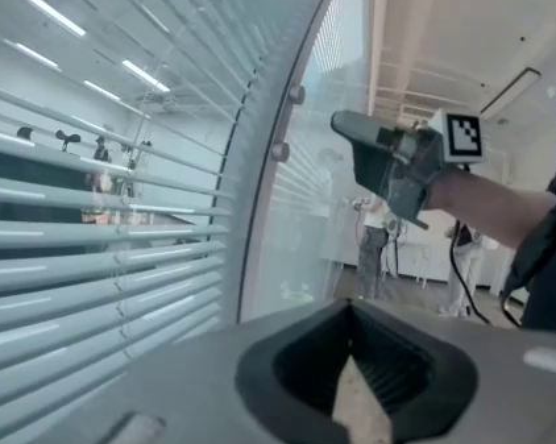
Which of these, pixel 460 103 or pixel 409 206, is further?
pixel 460 103

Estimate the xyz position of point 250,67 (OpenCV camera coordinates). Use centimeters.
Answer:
(-4.4, -18.9, 21.4)

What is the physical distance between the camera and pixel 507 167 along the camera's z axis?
6.553 ft

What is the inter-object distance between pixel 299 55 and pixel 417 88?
3.48 m

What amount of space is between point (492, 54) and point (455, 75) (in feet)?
2.15

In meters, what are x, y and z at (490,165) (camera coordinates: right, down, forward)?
(3.818, -0.995, 2.211)

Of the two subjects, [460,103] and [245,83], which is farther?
[460,103]

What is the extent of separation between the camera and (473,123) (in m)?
0.14

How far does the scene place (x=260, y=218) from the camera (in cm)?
29.5

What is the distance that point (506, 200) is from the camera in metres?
0.15

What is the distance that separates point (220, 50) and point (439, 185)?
11.55 inches

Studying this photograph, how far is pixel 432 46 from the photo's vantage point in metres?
1.42

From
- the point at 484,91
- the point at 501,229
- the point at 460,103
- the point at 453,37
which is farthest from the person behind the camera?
the point at 460,103

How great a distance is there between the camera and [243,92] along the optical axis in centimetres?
22.2

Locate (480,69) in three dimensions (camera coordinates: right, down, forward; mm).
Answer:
(2509, -2038, 1266)

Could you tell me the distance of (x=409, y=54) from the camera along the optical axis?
1.73 metres

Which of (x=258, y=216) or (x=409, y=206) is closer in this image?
(x=409, y=206)

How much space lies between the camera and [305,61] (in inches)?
11.06

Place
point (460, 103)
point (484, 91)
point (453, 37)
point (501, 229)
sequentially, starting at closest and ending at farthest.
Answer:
point (501, 229) → point (453, 37) → point (484, 91) → point (460, 103)

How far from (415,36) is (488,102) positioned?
69.52 inches

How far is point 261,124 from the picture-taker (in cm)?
26.5

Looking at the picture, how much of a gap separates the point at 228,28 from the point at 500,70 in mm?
3411

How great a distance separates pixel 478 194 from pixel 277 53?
348 millimetres
